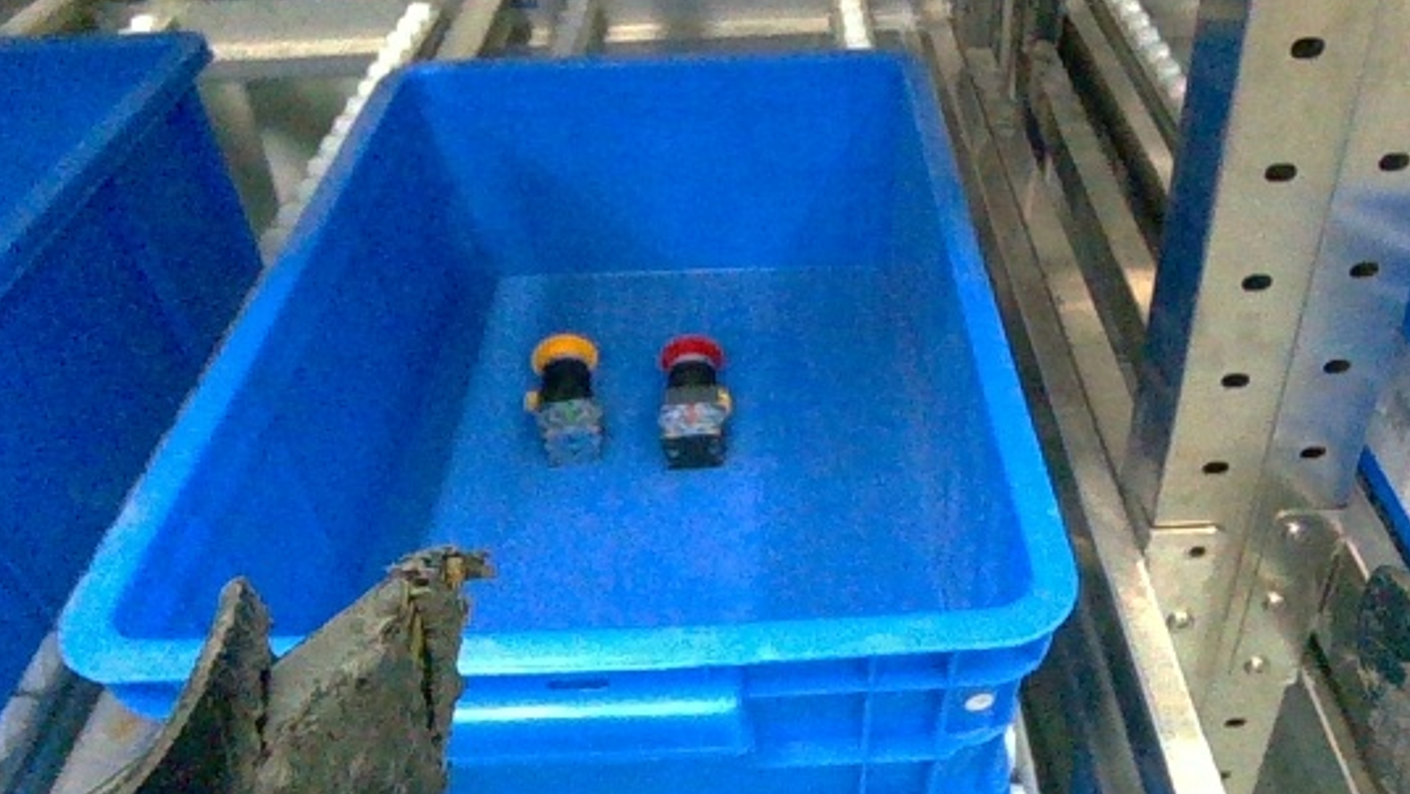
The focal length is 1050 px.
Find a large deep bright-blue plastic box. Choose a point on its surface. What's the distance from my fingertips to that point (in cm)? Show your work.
Where the fingertips would meet: pixel (904, 592), depth: about 10.0 cm
Large deep bright-blue plastic box: pixel (782, 640), depth: about 32.4 cm
Forward = object depth - fingertip depth = 32.4 - 10.0 = 22.4 cm
Right of the fingertips: about -2.0 cm
Down from the fingertips: about 6.5 cm
Total distance = sqrt(forward^2 + right^2 + down^2) = sqrt(22.4^2 + (-2.0)^2 + 6.5^2) = 23.4 cm
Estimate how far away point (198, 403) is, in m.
0.405
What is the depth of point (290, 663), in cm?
8.0
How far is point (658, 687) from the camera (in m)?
0.333
